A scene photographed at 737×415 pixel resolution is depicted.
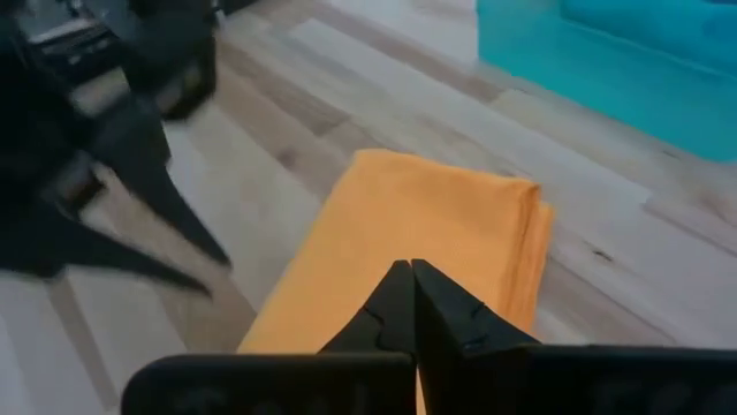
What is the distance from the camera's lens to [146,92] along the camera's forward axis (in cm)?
17.3

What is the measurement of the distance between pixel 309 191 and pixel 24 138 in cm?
17.2

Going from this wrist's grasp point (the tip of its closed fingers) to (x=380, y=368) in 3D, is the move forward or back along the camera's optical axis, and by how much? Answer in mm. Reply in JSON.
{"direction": "back", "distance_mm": 75}

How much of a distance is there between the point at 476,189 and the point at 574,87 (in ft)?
0.463

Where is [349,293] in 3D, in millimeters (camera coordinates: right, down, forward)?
(-12, 54, 242)

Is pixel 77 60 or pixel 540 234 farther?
pixel 77 60

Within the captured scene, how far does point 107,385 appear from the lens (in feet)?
0.715

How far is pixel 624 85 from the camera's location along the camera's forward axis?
289mm

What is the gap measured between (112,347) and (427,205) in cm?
22.8

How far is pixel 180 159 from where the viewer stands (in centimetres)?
32.8

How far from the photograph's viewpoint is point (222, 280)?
25.3 cm

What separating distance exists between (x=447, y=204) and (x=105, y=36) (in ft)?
1.502

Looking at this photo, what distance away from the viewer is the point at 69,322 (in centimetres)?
24.5

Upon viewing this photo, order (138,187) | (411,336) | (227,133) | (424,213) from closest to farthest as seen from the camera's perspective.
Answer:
(411,336)
(138,187)
(424,213)
(227,133)

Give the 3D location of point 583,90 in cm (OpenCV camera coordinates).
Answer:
(18.3, -10.1, 31.6)

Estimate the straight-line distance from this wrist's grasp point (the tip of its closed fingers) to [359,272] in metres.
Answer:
0.144

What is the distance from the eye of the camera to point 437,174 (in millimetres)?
287

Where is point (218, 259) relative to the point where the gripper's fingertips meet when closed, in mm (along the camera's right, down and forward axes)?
(-80, 5, 64)

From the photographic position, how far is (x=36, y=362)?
0.757 ft

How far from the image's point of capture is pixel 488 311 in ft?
0.235

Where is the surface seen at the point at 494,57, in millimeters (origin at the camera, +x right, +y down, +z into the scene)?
(124, -149, 365)

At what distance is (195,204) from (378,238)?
0.491ft

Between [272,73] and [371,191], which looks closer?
[371,191]

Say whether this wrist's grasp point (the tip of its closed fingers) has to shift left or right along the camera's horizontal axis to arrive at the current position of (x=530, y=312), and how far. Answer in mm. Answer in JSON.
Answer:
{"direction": "right", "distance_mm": 85}

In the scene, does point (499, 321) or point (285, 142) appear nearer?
point (499, 321)

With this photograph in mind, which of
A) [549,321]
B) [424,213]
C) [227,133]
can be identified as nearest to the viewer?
[549,321]

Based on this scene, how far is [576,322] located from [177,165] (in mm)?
324
